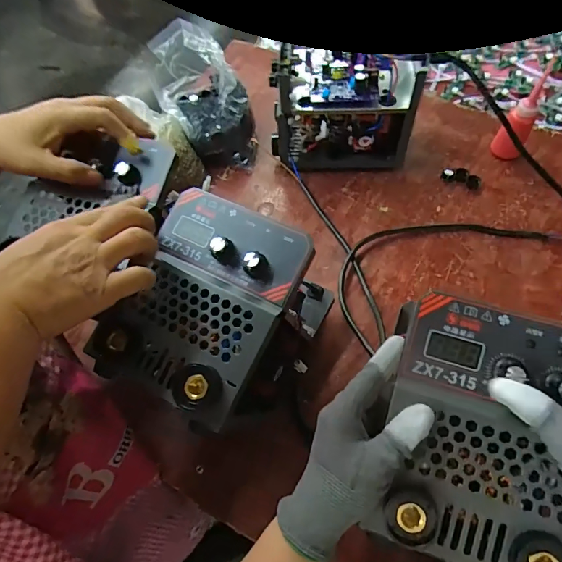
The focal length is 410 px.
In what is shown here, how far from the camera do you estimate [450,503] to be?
30.0 centimetres

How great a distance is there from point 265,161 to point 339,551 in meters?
0.613

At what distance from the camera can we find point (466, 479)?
299mm

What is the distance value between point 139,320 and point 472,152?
0.645 m

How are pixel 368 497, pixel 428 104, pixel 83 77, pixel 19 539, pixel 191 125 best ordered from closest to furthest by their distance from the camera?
pixel 368 497 → pixel 19 539 → pixel 191 125 → pixel 428 104 → pixel 83 77

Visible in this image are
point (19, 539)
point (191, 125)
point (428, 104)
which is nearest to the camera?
point (19, 539)

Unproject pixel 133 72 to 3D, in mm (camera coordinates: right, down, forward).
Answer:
(-396, -562, 1106)

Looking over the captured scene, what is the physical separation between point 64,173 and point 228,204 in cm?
17.4

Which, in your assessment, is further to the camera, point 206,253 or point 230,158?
point 230,158

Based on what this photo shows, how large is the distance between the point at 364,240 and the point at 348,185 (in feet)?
0.388

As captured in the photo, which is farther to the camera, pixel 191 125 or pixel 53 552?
pixel 191 125

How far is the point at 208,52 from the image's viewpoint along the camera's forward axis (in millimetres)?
645

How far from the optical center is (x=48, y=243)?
32.3 centimetres

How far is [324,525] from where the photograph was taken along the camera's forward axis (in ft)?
0.953

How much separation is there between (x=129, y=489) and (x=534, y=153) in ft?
2.705

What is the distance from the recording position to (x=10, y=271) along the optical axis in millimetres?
303

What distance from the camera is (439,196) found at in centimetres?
69.2

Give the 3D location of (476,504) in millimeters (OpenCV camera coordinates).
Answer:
(141, 161, 297)

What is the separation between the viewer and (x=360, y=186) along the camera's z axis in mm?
716

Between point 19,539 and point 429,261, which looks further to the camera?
point 429,261

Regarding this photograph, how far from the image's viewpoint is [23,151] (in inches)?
15.50

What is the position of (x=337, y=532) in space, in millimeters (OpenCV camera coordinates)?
(40, 180, 295)

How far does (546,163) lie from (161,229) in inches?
26.44
